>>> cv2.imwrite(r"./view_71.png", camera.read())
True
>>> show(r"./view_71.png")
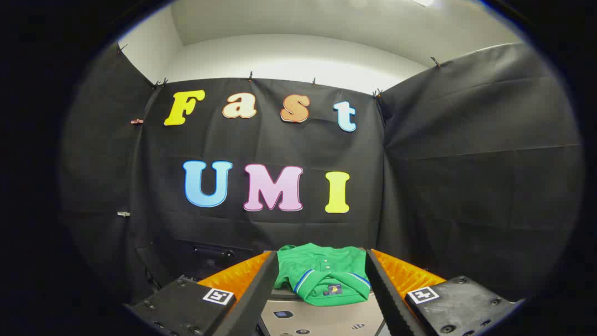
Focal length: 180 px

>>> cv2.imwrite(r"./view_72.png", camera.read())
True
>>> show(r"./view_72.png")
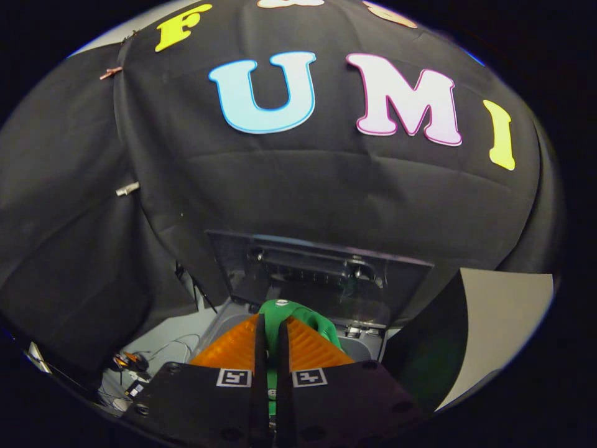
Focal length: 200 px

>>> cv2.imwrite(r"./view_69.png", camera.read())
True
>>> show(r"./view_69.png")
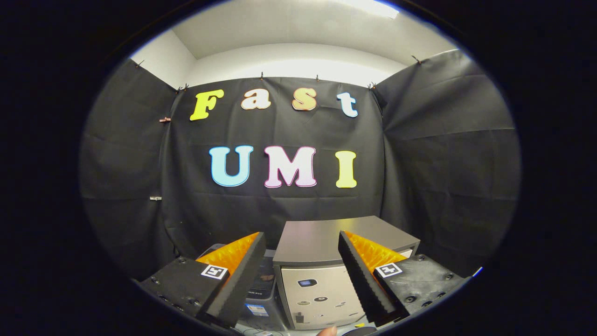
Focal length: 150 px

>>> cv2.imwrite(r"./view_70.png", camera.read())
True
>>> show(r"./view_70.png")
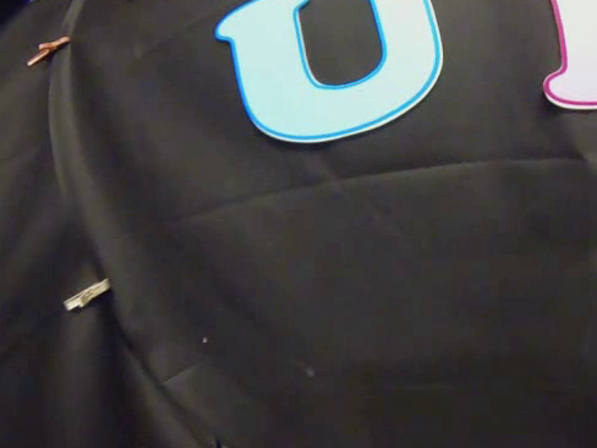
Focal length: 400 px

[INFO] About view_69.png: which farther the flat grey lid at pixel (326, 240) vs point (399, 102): Point (399, 102).
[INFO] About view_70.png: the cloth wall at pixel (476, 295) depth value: 47.9 cm.
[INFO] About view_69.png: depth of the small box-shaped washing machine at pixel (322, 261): 26.6 cm.
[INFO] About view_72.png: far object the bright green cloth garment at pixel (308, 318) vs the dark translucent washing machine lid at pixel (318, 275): The dark translucent washing machine lid.
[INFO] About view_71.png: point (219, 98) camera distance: 111.9 cm.
